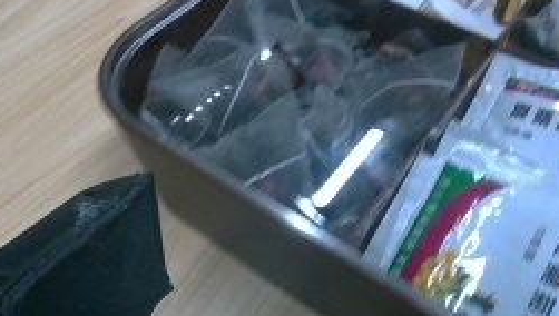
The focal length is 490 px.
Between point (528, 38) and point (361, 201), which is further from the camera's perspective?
point (528, 38)

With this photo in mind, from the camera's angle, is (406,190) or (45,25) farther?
(45,25)

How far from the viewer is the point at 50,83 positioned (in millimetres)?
295

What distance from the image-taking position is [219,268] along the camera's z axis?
209 millimetres

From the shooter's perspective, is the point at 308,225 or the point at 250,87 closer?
the point at 308,225

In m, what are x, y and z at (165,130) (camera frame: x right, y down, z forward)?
(-0.043, -0.011, 0.195)

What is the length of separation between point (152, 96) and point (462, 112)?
124 millimetres

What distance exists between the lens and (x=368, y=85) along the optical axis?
206 mm

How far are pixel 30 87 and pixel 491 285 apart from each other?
10.50 inches

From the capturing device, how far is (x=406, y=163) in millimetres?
169

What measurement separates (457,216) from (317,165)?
54mm

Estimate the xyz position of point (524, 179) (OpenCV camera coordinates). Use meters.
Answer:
(0.081, 0.007, 0.149)

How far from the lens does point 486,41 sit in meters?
0.199

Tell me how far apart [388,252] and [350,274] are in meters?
0.028

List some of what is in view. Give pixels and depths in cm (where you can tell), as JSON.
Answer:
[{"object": "clear pyramid tea bags", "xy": [295, 110]}, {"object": "pale wooden table", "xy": [1, 52], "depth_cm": 31.8}]

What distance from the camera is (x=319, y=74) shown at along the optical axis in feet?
0.659

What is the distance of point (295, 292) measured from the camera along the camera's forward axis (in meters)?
0.190

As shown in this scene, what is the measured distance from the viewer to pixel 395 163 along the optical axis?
0.173 meters
